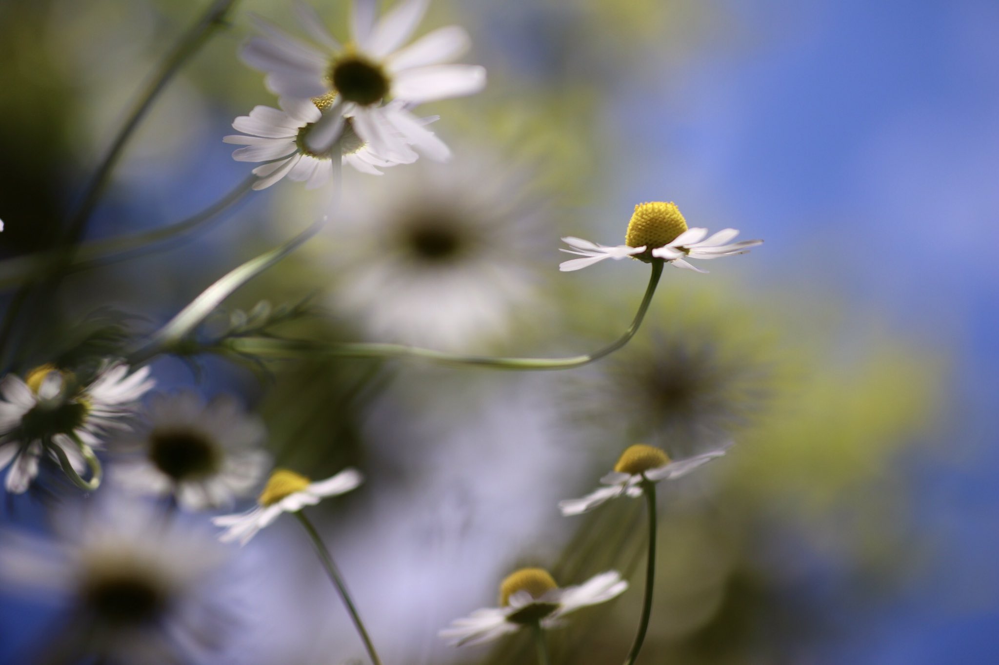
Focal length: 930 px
Can you tell me whether the yellow domed disc floret near (654, 224) or the slender curving stalk near (431, 354) is closer to the camera? -> slender curving stalk
i need the depth for the flower with yellow center and white petals near (293, 147)
(Unit: centimetres) -> 10.8
How far does the camera sit from the spot at pixel (151, 543)? (Unit: centimetres) -> 14.1
Depth-wise, which is further back, the spot at pixel (89, 536) or the spot at pixel (10, 394)? -> spot at pixel (89, 536)
Now find how far the yellow domed disc floret near (654, 224) is from the flower with yellow center and white petals near (293, 147). (Unit: centimetres) -> 4.9
What's the depth to the spot at pixel (189, 444)? (Unit: centimetres) -> 15.7
Compute the norm of the vector from the slender curving stalk near (431, 354) to the spot at pixel (89, 536). (Unit: centimetres) -> 7.3
